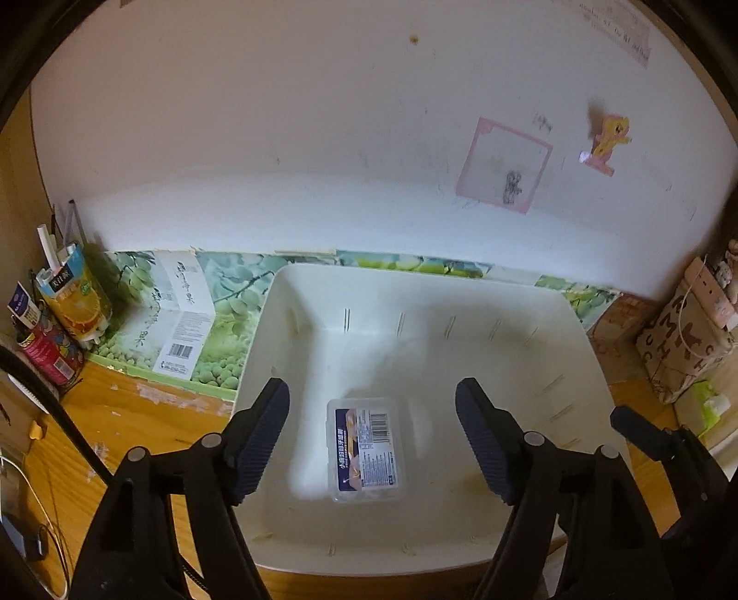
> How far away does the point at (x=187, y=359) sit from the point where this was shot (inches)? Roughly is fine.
11in
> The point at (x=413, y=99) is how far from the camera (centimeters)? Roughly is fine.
16cm
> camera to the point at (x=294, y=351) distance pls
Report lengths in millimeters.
291mm
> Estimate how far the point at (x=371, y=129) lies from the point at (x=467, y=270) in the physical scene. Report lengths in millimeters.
162mm
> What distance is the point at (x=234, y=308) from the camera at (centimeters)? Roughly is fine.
31cm
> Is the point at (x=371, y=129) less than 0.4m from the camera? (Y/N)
Y
